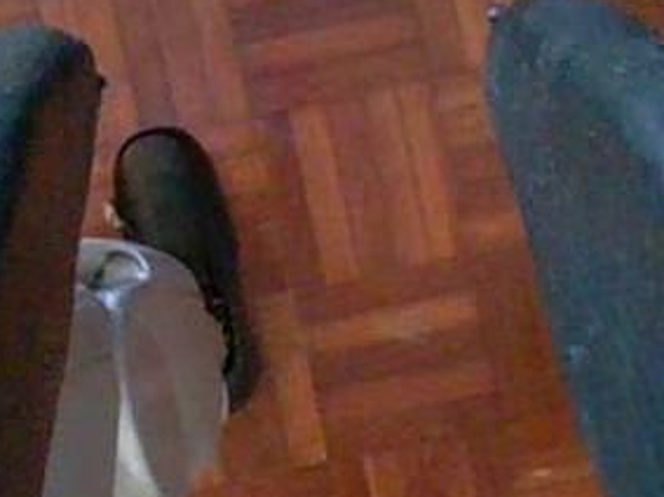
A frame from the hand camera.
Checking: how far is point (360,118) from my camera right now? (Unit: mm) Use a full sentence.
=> The z-distance from the camera to point (360,118) is 655 mm.
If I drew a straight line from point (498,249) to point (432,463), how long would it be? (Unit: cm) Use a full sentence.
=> The estimated distance from point (432,463) to point (498,249) is 16.0 cm.
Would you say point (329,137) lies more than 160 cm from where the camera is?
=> No
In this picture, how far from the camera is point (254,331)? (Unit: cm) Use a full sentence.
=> From the viewpoint of this photo, point (254,331) is 68.1 cm away.
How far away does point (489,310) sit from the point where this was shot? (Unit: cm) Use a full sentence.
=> Point (489,310) appears at a camera distance of 68.1 cm.
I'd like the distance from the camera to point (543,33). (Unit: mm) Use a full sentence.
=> Measured from the camera, point (543,33) is 85 mm away.
